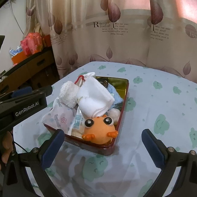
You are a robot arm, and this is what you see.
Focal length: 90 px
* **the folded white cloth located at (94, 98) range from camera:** 7.3 inches
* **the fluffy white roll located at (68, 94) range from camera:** 8.7 inches
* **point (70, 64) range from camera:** 31.6 inches
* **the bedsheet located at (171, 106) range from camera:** 9.4 inches
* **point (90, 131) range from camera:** 5.2 inches
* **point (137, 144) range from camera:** 6.8 inches
